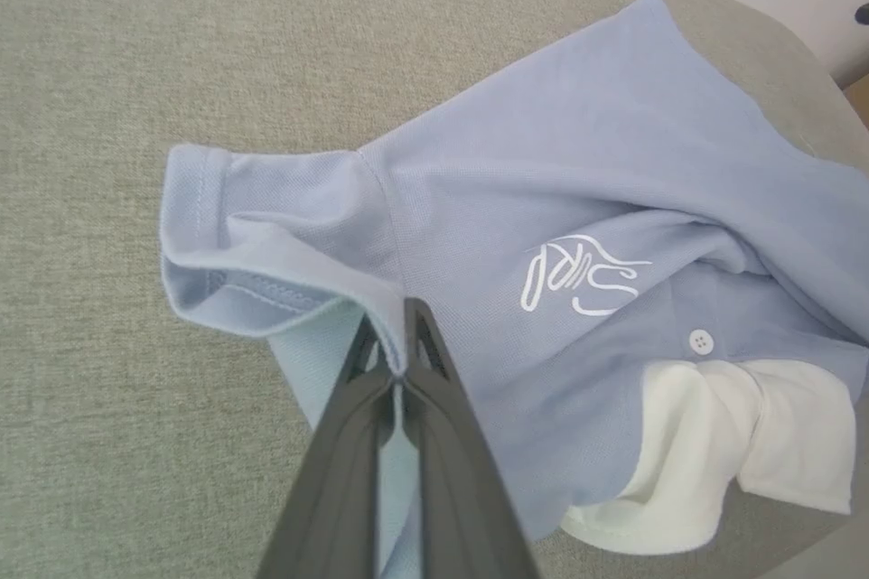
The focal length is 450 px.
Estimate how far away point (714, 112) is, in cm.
29.0
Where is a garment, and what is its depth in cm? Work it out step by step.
Position in the image: (602, 219)
Edge pixels: (486, 78), (619, 494)
Span in the image = sqrt((619 - 486)^2 + (494 - 78)^2) = 437 px
Actual span: about 18.9 cm
Depth = focal length * actual span / span in the image = 450 * 18.9 / 437 = 19.5 cm
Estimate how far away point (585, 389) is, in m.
0.173
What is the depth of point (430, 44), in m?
0.237
